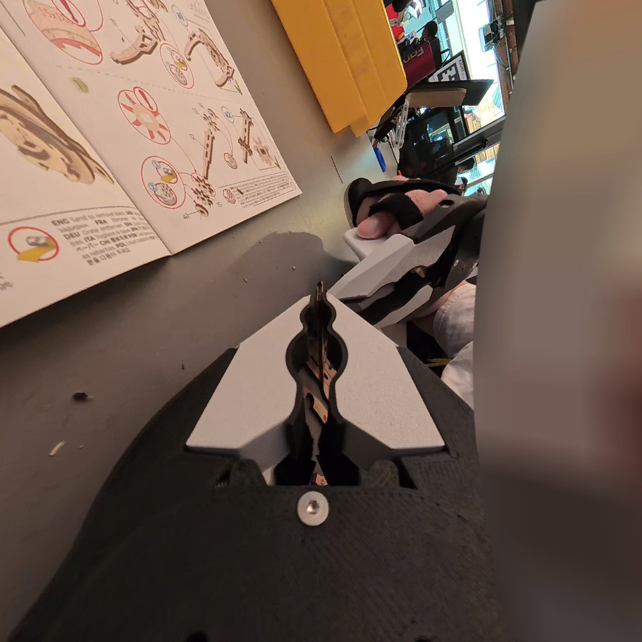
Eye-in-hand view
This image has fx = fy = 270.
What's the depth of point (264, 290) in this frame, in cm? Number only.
16.4
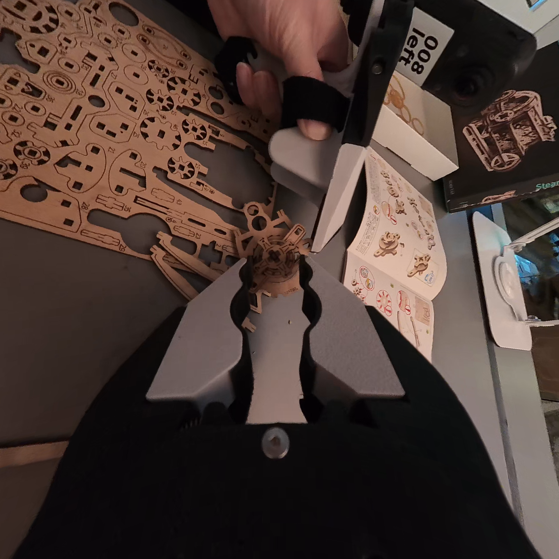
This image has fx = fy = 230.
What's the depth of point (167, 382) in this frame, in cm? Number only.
6.7
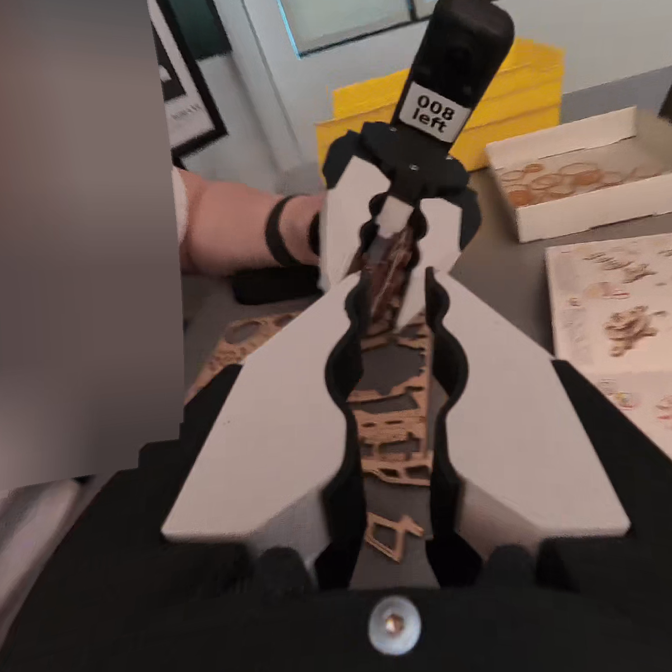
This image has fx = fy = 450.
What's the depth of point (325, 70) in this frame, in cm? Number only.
261.2
